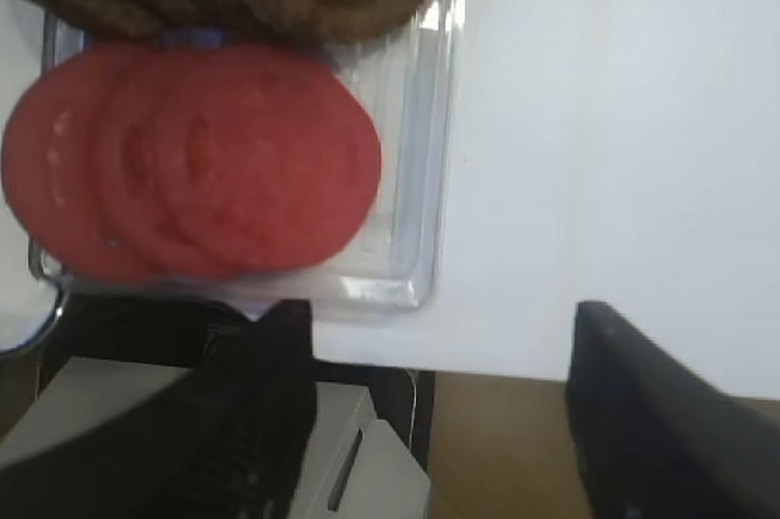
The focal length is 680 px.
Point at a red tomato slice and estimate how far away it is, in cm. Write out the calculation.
Position in the image: (269, 151)
Opposite edges: (192, 76), (341, 248)
Apparent span = sqrt((341 - 192)**2 + (248 - 76)**2) = 228 px
Physical span ~ 8.1 cm
Depth = focal length * physical span / apparent span = 680 * 8.1 / 228 = 24.2 cm
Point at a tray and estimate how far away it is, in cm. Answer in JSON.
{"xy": [397, 74], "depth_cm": 27.2}
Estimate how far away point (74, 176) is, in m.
0.214
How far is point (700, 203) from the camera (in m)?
0.278
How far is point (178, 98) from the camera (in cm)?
22.3
